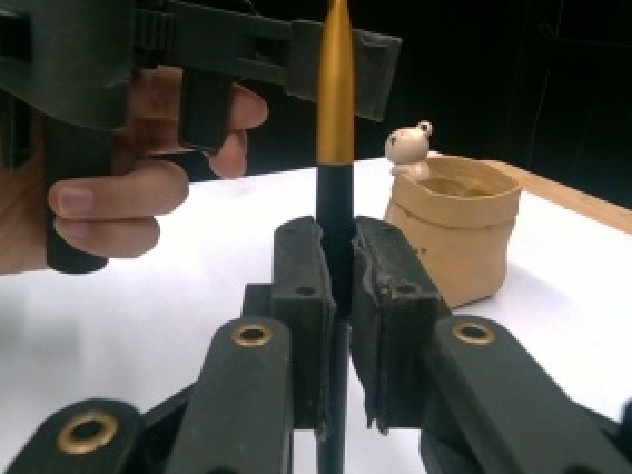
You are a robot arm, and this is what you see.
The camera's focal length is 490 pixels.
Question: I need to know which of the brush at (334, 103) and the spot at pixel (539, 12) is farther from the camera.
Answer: the spot at pixel (539, 12)

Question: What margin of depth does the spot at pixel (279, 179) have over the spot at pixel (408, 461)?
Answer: ~30.3 centimetres

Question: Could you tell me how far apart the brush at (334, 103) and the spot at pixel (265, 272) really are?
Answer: ~26.3 centimetres

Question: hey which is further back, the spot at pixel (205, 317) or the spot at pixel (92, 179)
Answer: the spot at pixel (205, 317)

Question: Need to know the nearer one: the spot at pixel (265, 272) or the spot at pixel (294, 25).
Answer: the spot at pixel (294, 25)

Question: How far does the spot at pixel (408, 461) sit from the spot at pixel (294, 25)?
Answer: ~17.6 centimetres

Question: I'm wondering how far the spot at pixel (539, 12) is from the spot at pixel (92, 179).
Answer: ~137.7 centimetres

